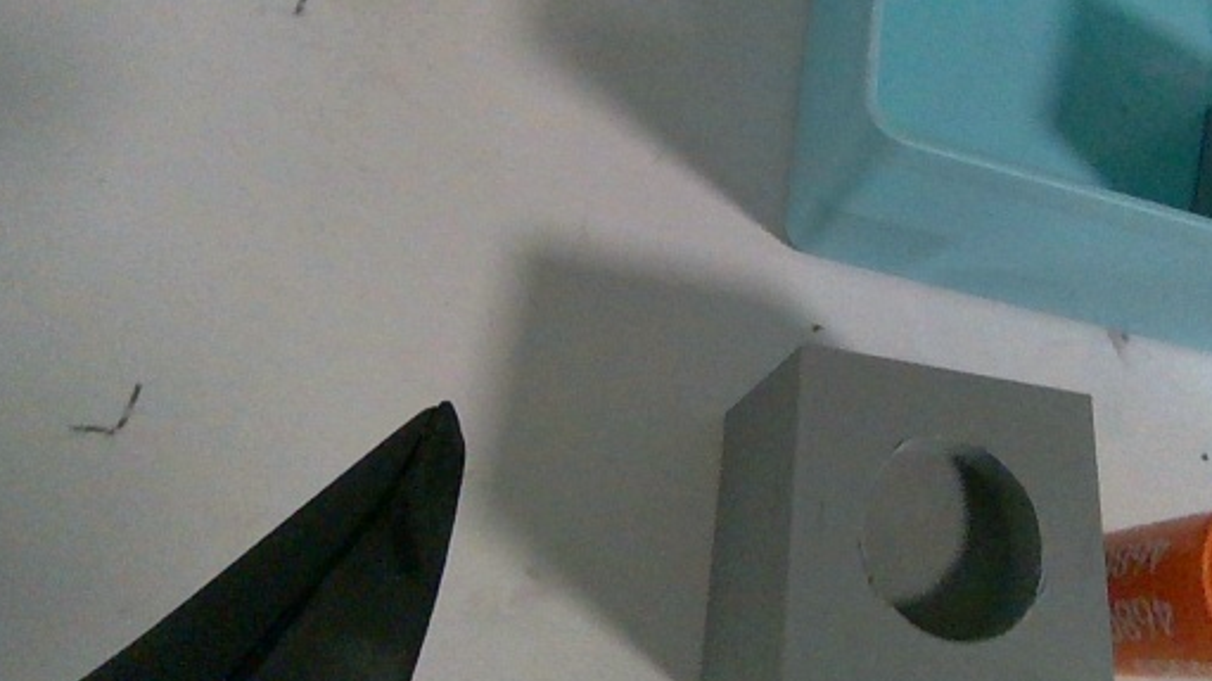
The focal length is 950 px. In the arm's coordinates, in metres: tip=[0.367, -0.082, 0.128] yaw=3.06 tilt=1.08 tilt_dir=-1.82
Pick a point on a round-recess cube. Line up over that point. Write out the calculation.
Round-recess cube: pixel (914, 565)
Where the gripper would land: (537, 641)
Error right in the picture ~ 0.084 m
Error up in the picture ~ 0.014 m
Picture right, in the arm's axes = (cos(yaw), sin(yaw)) = (cos(3.06), sin(3.06)) = (-0.997, 0.082)
Picture up, in the arm's axes = (-sin(yaw), cos(yaw)) = (-0.082, -0.997)
Move = error right * picture right + error up * picture up = 0.084 * (-0.997, 0.082) + 0.014 * (-0.082, -0.997) = (-0.085, -0.007) m
Goal = tip + move = (0.367, -0.082) + (-0.085, -0.007) = (0.282, -0.089) m
Length of the move = sqrt((-0.085)**2 + (-0.007)**2) = 0.085 m
Lined up to begin with (within 0.02 m)? 0.085 >= 0.02, so no
